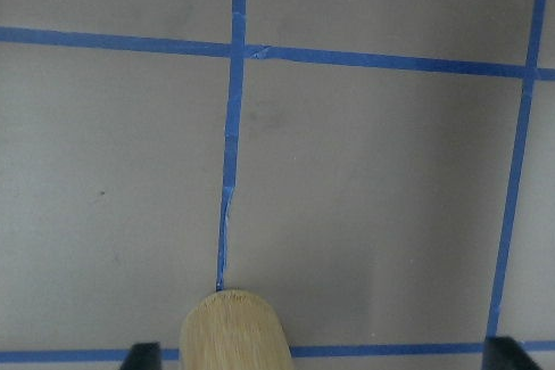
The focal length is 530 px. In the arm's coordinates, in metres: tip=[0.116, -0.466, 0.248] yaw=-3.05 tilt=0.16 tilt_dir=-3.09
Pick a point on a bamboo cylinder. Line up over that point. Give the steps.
Bamboo cylinder: pixel (233, 346)
Where the gripper would land: (244, 198)
Gap right in the image ≈ -0.016 m
Gap up in the image ≈ -0.079 m
Image right, in the arm's axes = (cos(yaw), sin(yaw)) = (cos(-3.05), sin(-3.05)) = (-0.996, -0.091)
Image up, in the arm's axes = (-sin(yaw), cos(yaw)) = (0.091, -0.996)
Move = gap right · image right + gap up · image up = -0.016 · (-0.996, -0.091) + (-0.079) · (0.091, -0.996) = (0.009, 0.080) m
Goal = tip + move = (0.116, -0.466) + (0.009, 0.080) = (0.125, -0.386) m
Distance to move = √(0.009² + 0.080²) = 0.081 m
Lined up before moving (within 0.02 m)? 0.081 ≥ 0.02, so no
